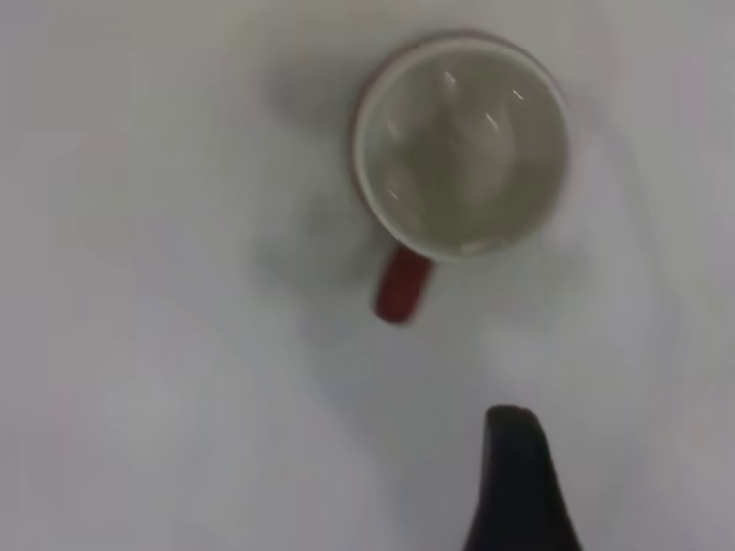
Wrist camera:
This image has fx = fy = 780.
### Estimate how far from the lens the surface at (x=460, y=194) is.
367 millimetres

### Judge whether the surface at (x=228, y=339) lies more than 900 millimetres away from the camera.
no

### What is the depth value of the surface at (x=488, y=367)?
390 millimetres

